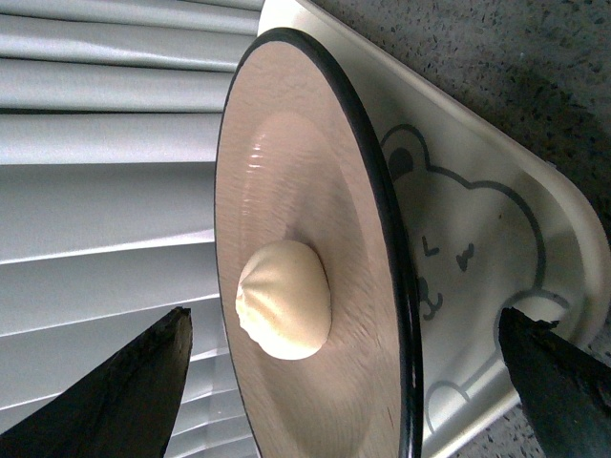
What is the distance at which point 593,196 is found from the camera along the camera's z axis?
9.5cm

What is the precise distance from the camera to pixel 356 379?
159 millimetres

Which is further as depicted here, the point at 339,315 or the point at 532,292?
the point at 339,315

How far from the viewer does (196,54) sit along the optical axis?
302 mm

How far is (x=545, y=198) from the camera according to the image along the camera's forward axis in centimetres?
10.1

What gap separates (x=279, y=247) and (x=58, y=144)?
0.240 meters

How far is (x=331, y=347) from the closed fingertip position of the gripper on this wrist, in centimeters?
8.6

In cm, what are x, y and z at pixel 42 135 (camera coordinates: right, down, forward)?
(-20.7, -7.7, 29.5)

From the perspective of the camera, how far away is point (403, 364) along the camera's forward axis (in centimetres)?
8.5

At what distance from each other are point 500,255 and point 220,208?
19.4cm

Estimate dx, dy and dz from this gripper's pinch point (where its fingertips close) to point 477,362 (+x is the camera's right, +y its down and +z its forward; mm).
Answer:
(50, 21, 27)

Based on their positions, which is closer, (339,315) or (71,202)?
(339,315)

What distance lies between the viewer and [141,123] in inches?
12.77

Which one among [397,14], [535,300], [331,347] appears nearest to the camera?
[535,300]

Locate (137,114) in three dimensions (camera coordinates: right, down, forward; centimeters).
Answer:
(-14.3, -10.1, 32.2)

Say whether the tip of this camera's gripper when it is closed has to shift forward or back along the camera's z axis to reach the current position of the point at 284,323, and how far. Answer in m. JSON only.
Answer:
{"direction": "forward", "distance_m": 0.062}

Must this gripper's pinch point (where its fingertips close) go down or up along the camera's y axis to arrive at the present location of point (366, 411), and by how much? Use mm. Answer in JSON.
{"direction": "down", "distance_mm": 49}

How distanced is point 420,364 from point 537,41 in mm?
94

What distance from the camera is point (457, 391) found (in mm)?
137

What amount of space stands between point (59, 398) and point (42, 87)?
0.956 feet

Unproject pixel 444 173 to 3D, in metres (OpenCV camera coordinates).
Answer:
(0.049, -0.021, 0.135)

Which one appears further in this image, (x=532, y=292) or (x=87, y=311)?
(x=87, y=311)

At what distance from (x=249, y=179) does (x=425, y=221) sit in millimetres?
125

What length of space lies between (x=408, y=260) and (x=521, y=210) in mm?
47

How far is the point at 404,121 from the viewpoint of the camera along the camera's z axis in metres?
0.152

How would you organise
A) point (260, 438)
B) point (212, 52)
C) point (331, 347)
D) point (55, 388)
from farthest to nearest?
point (55, 388)
point (212, 52)
point (260, 438)
point (331, 347)

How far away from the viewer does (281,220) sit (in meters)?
0.222
